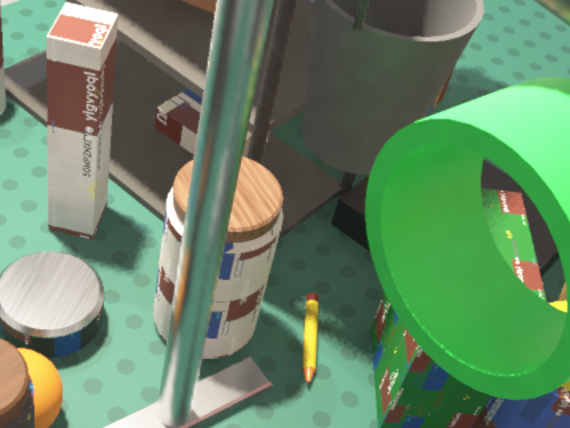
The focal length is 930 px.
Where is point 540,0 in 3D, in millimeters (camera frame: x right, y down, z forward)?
(75, -63, 289)

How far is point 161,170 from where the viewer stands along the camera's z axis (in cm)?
85.4

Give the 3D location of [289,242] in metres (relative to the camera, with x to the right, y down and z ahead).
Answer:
(0.003, 0.025, 0.832)

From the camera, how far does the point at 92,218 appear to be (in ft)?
2.530

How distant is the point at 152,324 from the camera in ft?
2.431

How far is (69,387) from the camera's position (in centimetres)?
68.7

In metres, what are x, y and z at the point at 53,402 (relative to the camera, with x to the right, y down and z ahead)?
(-0.159, 0.129, 0.629)

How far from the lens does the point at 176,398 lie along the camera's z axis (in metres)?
0.640

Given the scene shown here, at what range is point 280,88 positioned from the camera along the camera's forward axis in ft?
2.342

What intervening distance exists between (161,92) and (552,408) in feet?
1.598

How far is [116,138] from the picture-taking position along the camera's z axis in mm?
873

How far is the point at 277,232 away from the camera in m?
0.656

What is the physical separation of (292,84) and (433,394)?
25.2 centimetres

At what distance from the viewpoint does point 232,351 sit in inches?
28.57
